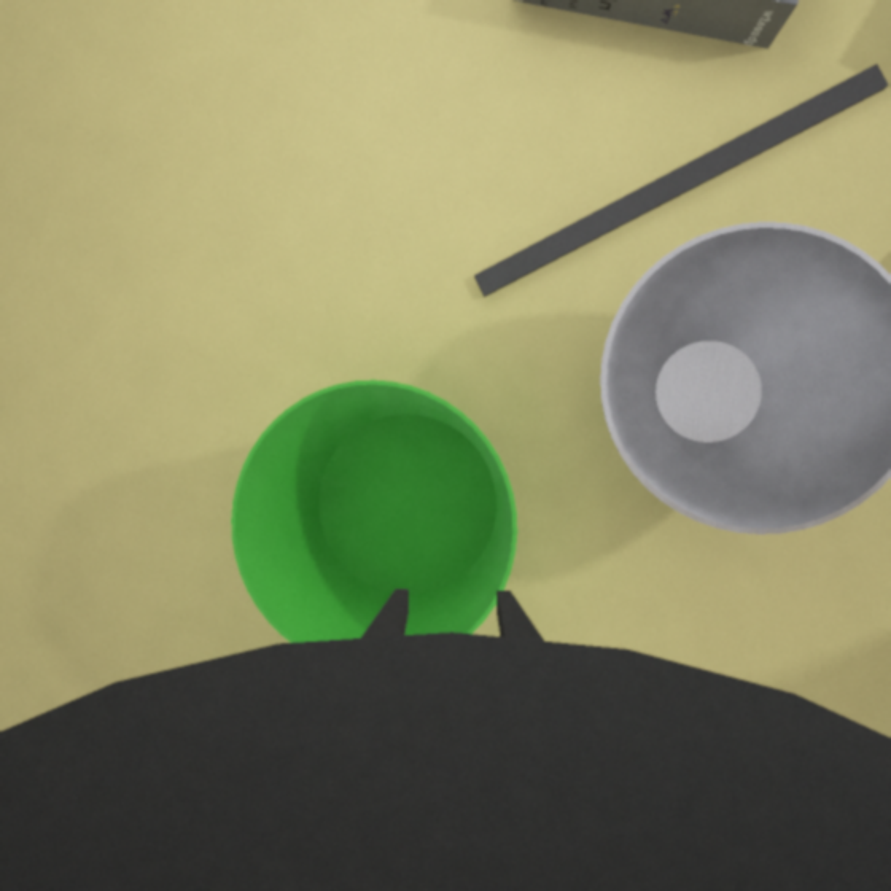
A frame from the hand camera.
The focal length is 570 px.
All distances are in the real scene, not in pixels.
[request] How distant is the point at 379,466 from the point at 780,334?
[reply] 25 centimeters
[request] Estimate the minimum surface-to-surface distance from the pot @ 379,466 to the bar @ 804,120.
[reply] 8 centimeters
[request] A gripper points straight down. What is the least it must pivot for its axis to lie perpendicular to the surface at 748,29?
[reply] 90°
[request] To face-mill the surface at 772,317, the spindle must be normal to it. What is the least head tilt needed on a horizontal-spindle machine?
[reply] 37°
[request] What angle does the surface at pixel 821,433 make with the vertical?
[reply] 34°
